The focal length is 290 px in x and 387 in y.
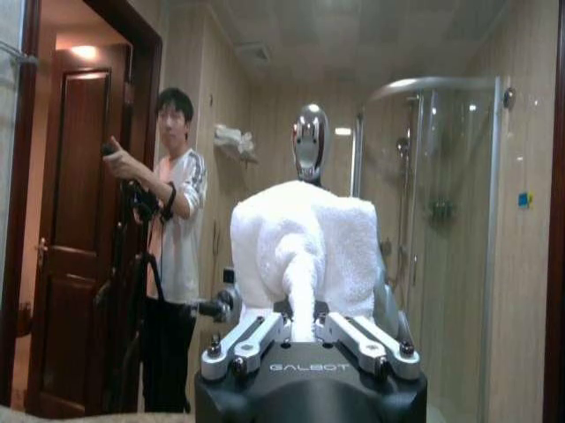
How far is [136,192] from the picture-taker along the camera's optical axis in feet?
3.975

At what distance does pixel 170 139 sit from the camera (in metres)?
1.462

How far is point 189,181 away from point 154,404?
2.894ft

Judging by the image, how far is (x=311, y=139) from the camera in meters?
1.032

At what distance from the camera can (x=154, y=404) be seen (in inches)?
57.03

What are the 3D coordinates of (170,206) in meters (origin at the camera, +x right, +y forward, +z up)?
(-0.541, 1.294, 0.030)

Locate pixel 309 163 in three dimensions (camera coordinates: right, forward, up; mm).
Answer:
(74, 1048, 143)

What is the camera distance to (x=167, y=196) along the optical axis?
126.4 cm

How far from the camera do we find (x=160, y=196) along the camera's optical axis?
1245mm

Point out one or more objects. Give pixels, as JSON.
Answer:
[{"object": "mirror", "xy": [451, 175]}, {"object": "towel", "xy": [301, 238]}]

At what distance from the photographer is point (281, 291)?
0.224 metres

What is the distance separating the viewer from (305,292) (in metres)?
0.195
